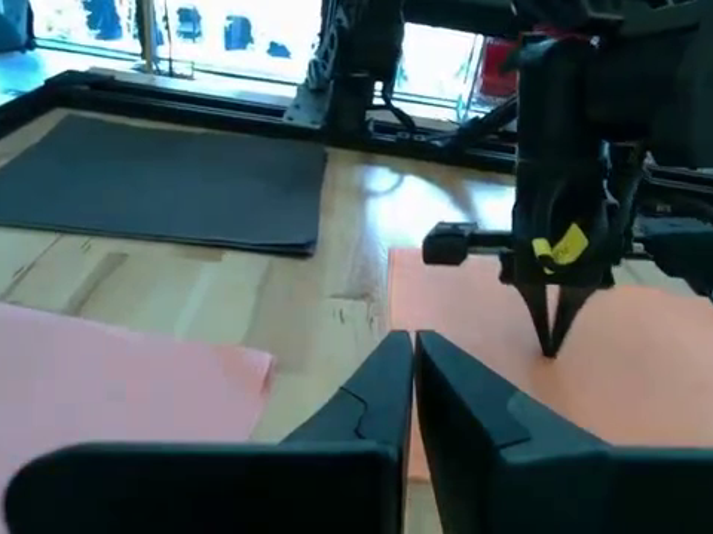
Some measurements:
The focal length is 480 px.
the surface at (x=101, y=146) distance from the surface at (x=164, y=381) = 35.2 cm
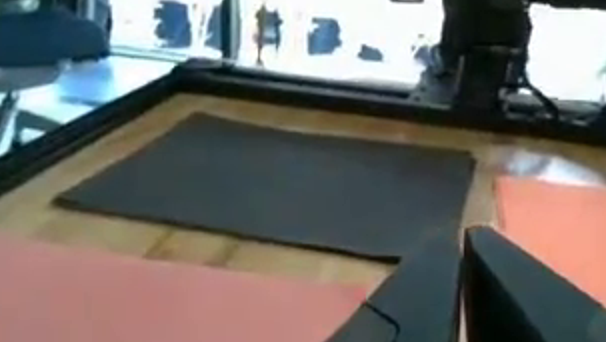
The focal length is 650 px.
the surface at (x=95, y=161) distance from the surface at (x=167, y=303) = 23.2 cm
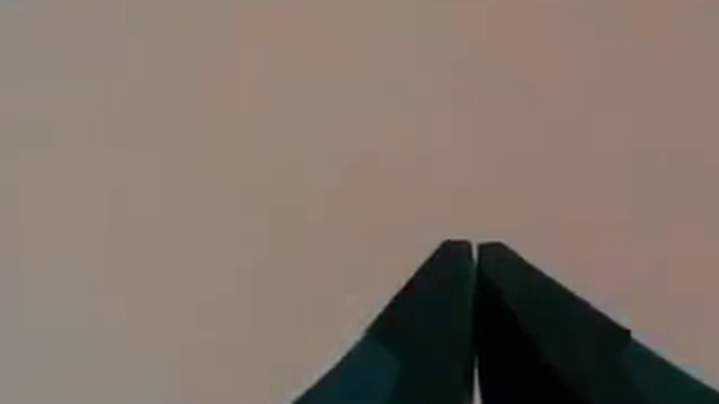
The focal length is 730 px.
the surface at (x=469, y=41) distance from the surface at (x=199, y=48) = 8.8 cm
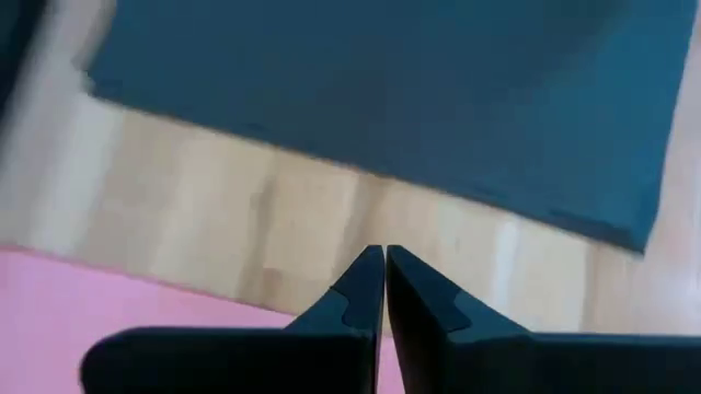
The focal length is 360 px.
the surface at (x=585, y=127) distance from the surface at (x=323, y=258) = 15.7 cm
